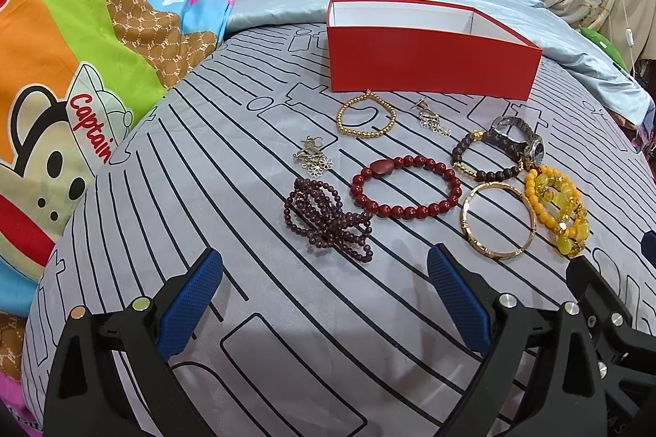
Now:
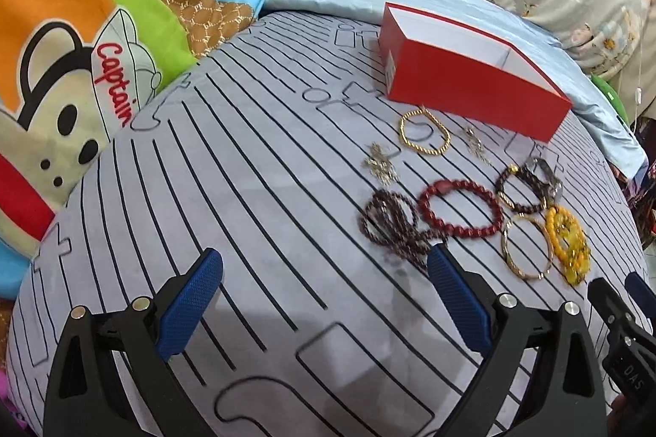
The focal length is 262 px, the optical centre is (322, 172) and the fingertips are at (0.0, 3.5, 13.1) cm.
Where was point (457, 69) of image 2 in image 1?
[401, 44]
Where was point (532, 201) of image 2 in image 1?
[504, 165]
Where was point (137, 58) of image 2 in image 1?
[107, 103]
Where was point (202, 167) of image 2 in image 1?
[158, 187]
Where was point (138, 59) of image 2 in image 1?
[108, 103]
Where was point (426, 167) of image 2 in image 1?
[365, 151]
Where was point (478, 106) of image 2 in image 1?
[435, 77]
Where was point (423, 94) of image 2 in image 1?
[367, 78]
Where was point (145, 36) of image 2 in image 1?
[110, 83]
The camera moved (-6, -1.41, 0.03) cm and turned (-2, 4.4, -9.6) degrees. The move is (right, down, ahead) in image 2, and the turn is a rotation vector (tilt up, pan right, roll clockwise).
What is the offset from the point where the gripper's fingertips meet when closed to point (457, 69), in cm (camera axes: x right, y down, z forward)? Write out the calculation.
Same point in image 1: (401, 44)
Lens distortion: too large to triangulate
Depth: about 21.1 cm
Right of the camera: about 12.8 cm
Down from the camera: about -9.8 cm
Offset = (right, down, depth) - fingertips = (12.8, -9.8, 21.1) - (0.0, 3.5, 13.1) = (12.8, -13.3, 8.0) cm
Between the fingers? no
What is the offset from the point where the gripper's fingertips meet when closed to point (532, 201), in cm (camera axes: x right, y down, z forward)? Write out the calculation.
Same point in image 1: (504, 165)
Lens distortion: too large to triangulate
Depth: about 17.7 cm
Right of the camera: about 18.7 cm
Down from the camera: about 2.6 cm
Offset = (right, down, depth) - fingertips = (18.7, 2.6, 17.7) - (0.0, 3.5, 13.1) = (18.7, -0.9, 4.6) cm
Between the fingers? no
